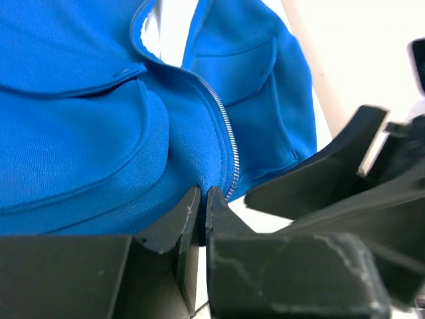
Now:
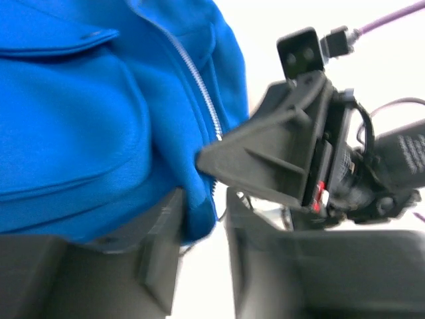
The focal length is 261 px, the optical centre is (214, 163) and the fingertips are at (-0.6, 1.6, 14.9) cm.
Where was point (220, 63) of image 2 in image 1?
[283, 78]
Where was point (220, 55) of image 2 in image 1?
[283, 69]
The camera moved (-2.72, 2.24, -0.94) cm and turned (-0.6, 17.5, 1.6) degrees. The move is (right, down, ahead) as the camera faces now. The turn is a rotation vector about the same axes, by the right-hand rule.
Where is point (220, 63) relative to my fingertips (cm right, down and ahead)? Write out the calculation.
Match in image 1: (283, 78)
Lens distortion: small
With the camera's turn undone = (283, 78) rotated by (0.6, -17.5, -1.6) degrees = (199, 77)
Shift in x = 199 − 220 = -21 px
Pixels from centre = 199 − 214 = -15 px
Depth = (focal length × move right − pixels from centre × move ahead) / shift = (261 × (-2.72) − (-15) × (-0.94)) / (-21) = (-709.92 − 14.1) / (-21) = -724.02 / (-21) = 34.5 cm
Right of the camera = (x − centre x) × depth / focal length = (220 − 214) × 34.5 / 261 = 0.8 cm
Down from the camera = (y − centre y) × depth / focal length = (63 − 163) × 34.5 / 261 = -13.2 cm
Offset = (right, down, depth) − fingertips = (0.8, -13.2, 34.5) − (-0.6, 1.6, 14.9) = (1.4, -14.8, 19.6) cm
Between the fingers? no
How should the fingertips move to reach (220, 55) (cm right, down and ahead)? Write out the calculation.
Match in image 1: (283, 69)
Lens distortion: small
With the camera's turn undone = (283, 69) rotated by (0.6, -17.5, -1.6) degrees = (199, 68)
Shift in x = 199 − 220 = -21 px
Pixels from centre = 199 − 214 = -15 px
Depth = (focal length × move right − pixels from centre × move ahead) / shift = (261 × (-2.72) − (-15) × (-0.94)) / (-21) = (-709.92 − 14.1) / (-21) = -724.02 / (-21) = 34.5 cm
Right of the camera = (x − centre x) × depth / focal length = (220 − 214) × 34.5 / 261 = 0.8 cm
Down from the camera = (y − centre y) × depth / focal length = (55 − 163) × 34.5 / 261 = -14.3 cm
Offset = (right, down, depth) − fingertips = (0.8, -14.3, 34.5) − (-0.6, 1.6, 14.9) = (1.4, -15.9, 19.6) cm
Between the fingers? no
